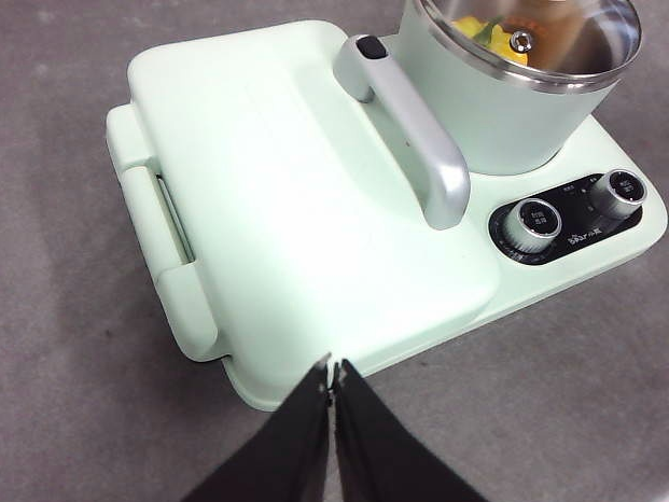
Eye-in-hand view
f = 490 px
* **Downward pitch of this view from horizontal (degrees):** 59
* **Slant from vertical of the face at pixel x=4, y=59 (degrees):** 90
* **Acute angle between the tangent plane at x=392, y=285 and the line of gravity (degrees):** 89
